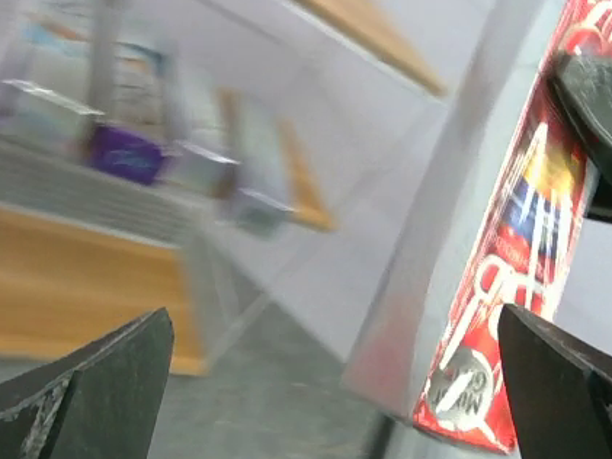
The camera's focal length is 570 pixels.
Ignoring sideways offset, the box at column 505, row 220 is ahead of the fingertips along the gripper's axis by 5.4 centimetres.
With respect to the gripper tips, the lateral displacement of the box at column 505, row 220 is 6.0 centimetres to the right.
